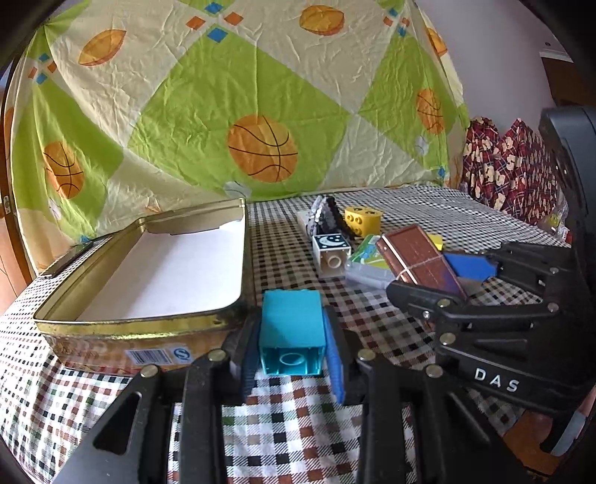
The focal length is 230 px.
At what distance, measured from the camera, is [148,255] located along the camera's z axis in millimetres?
279

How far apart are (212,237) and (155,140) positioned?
279mm

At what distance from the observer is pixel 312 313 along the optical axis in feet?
0.36

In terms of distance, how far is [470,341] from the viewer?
0.06m

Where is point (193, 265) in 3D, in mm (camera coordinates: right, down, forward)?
(-116, 13, 251)

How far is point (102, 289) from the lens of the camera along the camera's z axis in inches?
7.95

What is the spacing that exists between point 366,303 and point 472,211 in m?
0.44

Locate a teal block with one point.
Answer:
[290, 331]

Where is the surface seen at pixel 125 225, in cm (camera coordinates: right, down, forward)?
(-39.6, -7.0, 43.5)

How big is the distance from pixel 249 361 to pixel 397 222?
1.130 ft

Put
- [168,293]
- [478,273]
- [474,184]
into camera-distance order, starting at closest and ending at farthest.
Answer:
[478,273] < [168,293] < [474,184]

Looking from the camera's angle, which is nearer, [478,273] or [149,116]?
[478,273]

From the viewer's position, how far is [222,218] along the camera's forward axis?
1.182 feet

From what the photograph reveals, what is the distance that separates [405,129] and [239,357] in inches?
27.27

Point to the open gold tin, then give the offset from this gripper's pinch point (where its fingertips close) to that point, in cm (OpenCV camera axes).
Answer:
(141, 324), offset (-7.7, 0.1, -3.5)

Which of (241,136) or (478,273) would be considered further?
(241,136)

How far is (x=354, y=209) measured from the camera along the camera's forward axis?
323 mm

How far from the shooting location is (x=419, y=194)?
20.36 inches

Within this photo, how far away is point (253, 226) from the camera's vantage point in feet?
1.24
